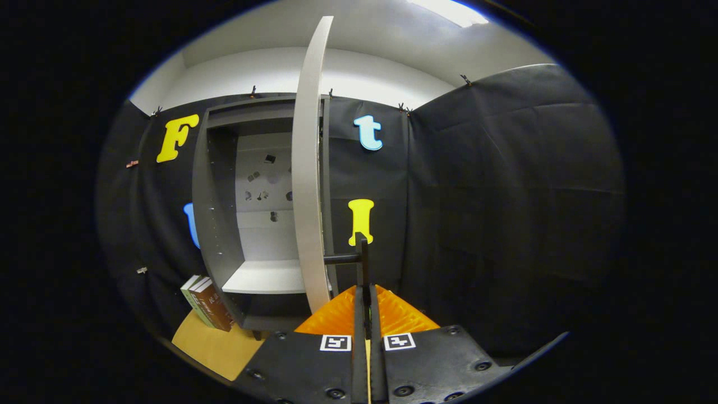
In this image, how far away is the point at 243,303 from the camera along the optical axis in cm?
52.9

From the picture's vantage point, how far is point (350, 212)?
1.144 meters

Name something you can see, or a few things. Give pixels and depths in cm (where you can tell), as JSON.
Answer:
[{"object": "light shelf", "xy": [266, 278], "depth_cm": 52.4}, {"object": "dark bar handle", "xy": [363, 256]}, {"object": "grey cabinet", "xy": [224, 214], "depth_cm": 53.0}]

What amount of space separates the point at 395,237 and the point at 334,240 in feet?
1.469

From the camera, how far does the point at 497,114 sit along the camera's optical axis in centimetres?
54.1

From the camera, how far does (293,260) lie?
704 mm

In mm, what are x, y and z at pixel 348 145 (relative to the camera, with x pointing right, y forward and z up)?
(-92, 1110, 471)

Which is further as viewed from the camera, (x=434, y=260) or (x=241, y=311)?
(x=434, y=260)

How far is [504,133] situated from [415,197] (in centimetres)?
80.3

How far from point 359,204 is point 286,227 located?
21.93 inches

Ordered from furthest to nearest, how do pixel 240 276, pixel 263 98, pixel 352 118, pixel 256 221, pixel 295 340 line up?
pixel 352 118, pixel 256 221, pixel 240 276, pixel 263 98, pixel 295 340

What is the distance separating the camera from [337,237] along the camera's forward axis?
1.122m

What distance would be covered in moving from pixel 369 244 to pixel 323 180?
0.854 meters

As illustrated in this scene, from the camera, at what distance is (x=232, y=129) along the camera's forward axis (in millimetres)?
463

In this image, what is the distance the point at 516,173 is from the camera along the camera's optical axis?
54.3cm

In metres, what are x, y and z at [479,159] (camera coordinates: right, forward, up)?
(0.553, 0.715, 0.269)

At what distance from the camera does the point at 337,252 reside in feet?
3.703

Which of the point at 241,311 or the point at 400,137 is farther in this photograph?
the point at 400,137
